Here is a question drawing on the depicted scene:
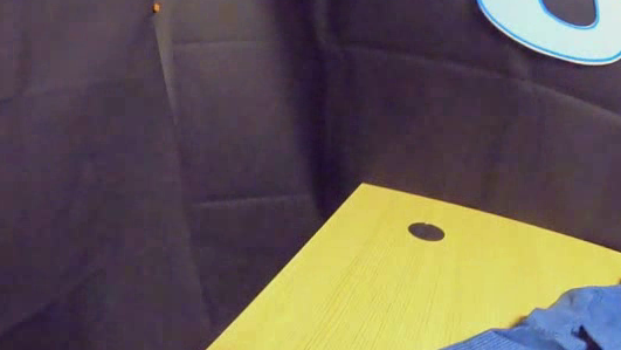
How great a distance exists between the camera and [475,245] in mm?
481

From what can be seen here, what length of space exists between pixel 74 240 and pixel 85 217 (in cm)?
4.5

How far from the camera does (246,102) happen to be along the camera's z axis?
25.07 inches

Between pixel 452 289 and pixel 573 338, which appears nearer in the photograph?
pixel 573 338

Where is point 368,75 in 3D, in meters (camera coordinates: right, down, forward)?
(0.095, -0.187, 0.589)

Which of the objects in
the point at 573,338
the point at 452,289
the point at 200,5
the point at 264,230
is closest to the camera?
the point at 573,338

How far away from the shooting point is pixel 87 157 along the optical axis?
492mm

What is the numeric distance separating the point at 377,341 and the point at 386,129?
0.412 metres

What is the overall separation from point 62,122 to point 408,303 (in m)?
0.520

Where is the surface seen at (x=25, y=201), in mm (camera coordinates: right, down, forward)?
(-388, 14, 409)

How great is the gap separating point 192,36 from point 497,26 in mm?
474

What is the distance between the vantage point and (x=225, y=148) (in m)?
0.666

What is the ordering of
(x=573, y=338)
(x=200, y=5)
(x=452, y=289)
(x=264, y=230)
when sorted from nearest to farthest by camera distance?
(x=573, y=338) < (x=452, y=289) < (x=200, y=5) < (x=264, y=230)

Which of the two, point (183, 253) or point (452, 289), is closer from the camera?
point (452, 289)

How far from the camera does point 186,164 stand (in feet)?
2.197

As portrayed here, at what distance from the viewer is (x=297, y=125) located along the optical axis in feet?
2.169

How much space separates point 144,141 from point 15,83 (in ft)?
0.815

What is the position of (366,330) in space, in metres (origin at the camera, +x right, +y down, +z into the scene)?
(0.054, 0.158, 0.312)

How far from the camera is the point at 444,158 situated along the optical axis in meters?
0.599

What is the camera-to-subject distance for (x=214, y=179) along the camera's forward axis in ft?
2.262

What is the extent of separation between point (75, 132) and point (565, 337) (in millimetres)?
670

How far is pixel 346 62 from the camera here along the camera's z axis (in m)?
0.591

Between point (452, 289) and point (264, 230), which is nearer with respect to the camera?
point (452, 289)
